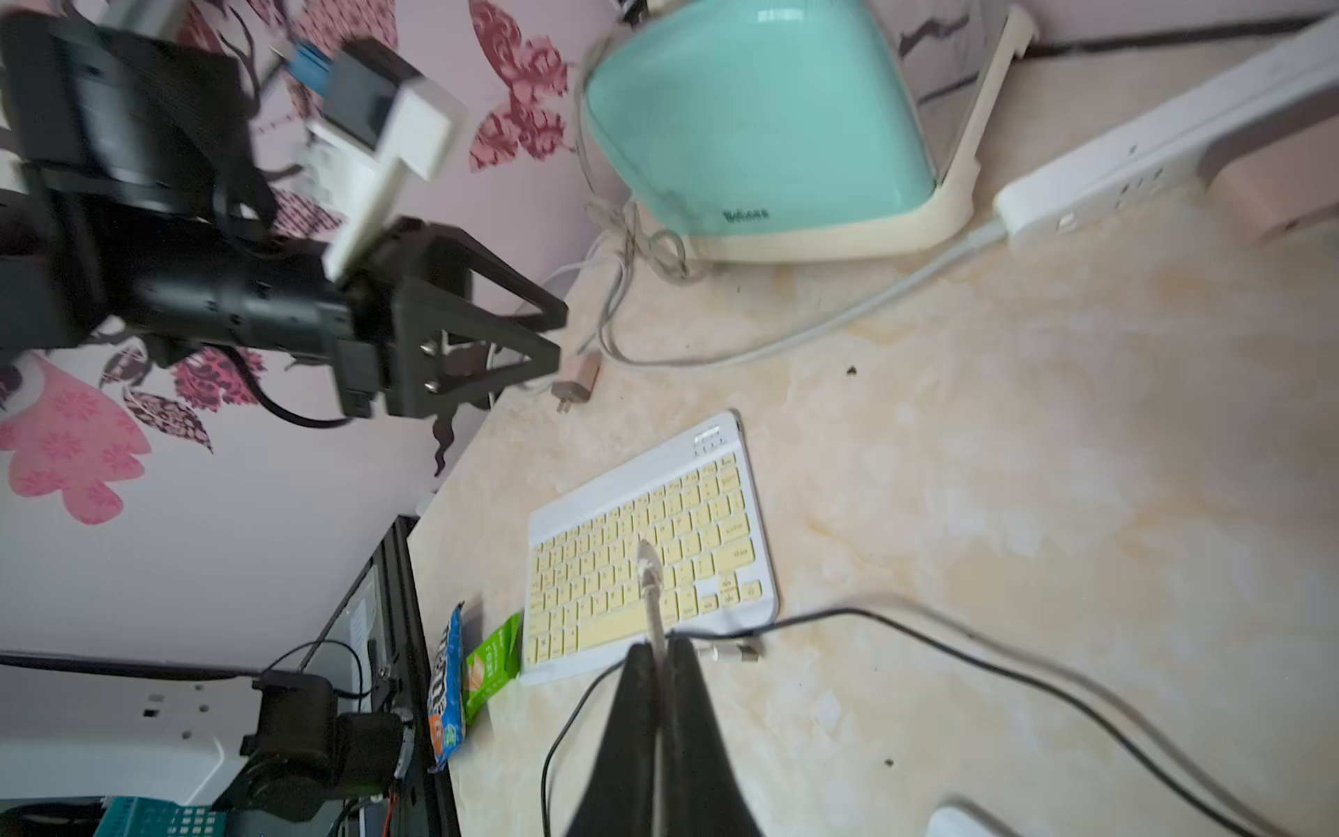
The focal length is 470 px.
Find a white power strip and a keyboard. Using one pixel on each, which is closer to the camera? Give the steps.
White power strip: at (1141, 158), depth ≈ 23.1 cm
Keyboard: at (676, 498), depth ≈ 37.5 cm
Depths: 23.1 < 37.5
Closer: white power strip
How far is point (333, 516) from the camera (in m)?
0.67
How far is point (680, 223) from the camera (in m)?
0.43
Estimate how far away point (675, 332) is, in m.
0.46
